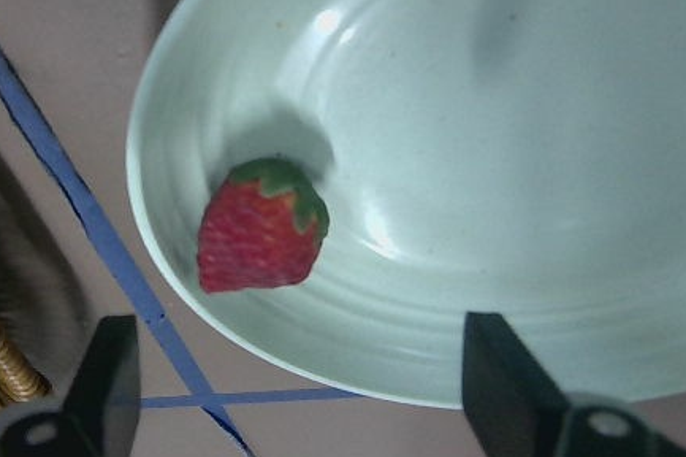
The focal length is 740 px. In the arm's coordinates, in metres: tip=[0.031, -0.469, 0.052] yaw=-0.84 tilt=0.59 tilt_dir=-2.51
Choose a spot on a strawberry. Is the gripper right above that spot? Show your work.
Strawberry: pixel (262, 232)
Spot straight below the gripper: (305, 213)
Gap right in the image: about -0.010 m
Gap up in the image: about -0.003 m
Image right, in the arm's axes = (cos(yaw), sin(yaw)) = (cos(-0.84), sin(-0.84)) = (0.667, -0.745)
Image up, in the arm's axes = (-sin(yaw), cos(yaw)) = (0.745, 0.667)
Move = gap right * image right + gap up * image up = -0.010 * (0.667, -0.745) + (-0.003) * (0.745, 0.667) = (-0.009, 0.005) m
Target = tip + move = (0.031, -0.469) + (-0.009, 0.005) = (0.022, -0.464) m
Length of the move = sqrt((-0.009)^2 + 0.005^2) = 0.010 m
Lined up (within 0.02 m)? 0.010 < 0.02, so yes
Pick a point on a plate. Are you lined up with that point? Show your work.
Plate: pixel (480, 19)
Spot straight below the gripper: (305, 213)
Gap right in the image: about 0.034 m
Gap up in the image: about 0.053 m
Image right, in the arm's axes = (cos(yaw), sin(yaw)) = (cos(-0.84), sin(-0.84)) = (0.667, -0.745)
Image up, in the arm's axes = (-sin(yaw), cos(yaw)) = (0.745, 0.667)
Move = gap right * image right + gap up * image up = 0.034 * (0.667, -0.745) + 0.053 * (0.745, 0.667) = (0.062, 0.010) m
Target = tip + move = (0.031, -0.469) + (0.062, 0.010) = (0.093, -0.459) m
Length of the move = sqrt(0.062^2 + 0.010^2) = 0.063 m
Lined up (within 0.02 m)? 0.063 >= 0.02, so no
